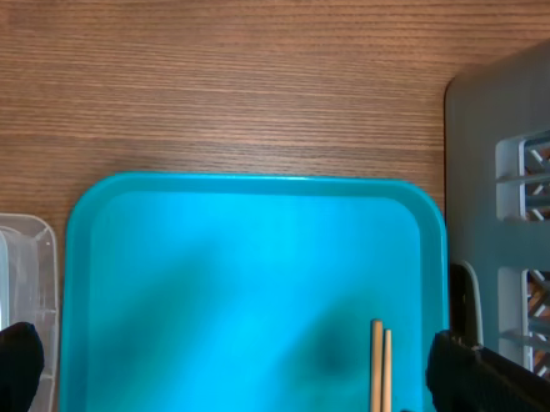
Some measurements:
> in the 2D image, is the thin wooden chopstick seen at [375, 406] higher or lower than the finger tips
Lower.
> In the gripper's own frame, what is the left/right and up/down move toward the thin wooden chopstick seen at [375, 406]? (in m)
0.113 meters to the right, then 0.220 meters down.
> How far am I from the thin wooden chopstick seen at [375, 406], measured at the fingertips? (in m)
~0.289 meters.
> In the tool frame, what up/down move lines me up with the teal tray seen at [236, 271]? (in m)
0.119 meters down.
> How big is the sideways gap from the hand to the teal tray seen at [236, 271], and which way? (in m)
0.001 meters to the right.
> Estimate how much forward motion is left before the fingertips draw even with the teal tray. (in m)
~0.193 meters.
